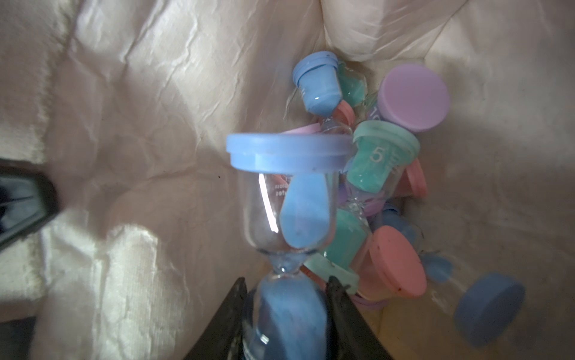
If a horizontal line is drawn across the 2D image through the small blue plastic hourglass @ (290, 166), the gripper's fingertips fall below it.
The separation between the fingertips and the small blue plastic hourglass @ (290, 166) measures 6.1 cm.
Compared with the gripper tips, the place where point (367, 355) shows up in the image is lower.
